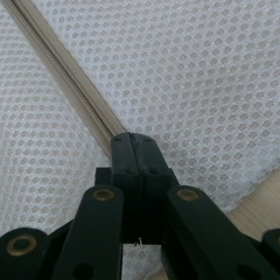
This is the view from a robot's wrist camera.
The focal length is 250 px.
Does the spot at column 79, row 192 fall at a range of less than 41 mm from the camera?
nope
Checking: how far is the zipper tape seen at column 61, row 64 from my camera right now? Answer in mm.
124 mm
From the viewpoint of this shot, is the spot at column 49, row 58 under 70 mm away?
nope
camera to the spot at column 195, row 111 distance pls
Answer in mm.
111 mm
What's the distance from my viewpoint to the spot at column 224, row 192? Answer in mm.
96 mm
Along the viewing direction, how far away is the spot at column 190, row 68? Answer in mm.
114 mm
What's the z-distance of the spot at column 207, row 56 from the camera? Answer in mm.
114 mm
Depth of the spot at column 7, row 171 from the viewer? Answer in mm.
120 mm
